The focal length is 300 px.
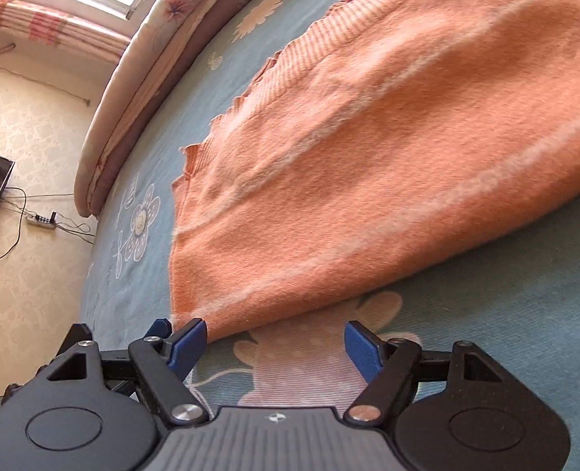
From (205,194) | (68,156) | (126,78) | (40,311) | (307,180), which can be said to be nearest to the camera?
(307,180)

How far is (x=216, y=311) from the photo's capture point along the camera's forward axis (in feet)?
0.748

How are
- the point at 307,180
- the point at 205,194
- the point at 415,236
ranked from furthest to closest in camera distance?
the point at 205,194 → the point at 307,180 → the point at 415,236

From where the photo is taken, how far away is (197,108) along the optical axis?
0.499m

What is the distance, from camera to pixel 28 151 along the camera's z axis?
4.561 feet

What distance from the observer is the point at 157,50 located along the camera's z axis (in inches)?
26.05

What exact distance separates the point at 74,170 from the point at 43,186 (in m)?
0.269

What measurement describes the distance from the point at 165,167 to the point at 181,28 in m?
0.442

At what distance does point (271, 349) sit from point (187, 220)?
6.89 inches

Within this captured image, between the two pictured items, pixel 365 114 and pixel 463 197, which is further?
pixel 365 114

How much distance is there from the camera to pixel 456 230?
124mm

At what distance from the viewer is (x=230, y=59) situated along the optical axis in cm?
46.9

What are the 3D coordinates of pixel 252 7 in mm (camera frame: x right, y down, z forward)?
(-77, -523, 538)

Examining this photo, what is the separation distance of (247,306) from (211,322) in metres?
0.048

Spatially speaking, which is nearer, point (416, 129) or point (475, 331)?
point (475, 331)

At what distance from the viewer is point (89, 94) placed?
6.226ft

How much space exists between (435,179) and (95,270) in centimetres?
97.5

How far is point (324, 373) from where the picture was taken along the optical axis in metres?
0.163

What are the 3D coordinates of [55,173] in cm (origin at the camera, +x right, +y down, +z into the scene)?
(-153.7, -44.7, 151.9)

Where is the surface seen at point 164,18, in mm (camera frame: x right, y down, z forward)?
(-317, -576, 585)

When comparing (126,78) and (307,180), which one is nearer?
(307,180)

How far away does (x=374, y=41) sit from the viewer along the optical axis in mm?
192

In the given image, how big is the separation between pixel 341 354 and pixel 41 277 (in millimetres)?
1785
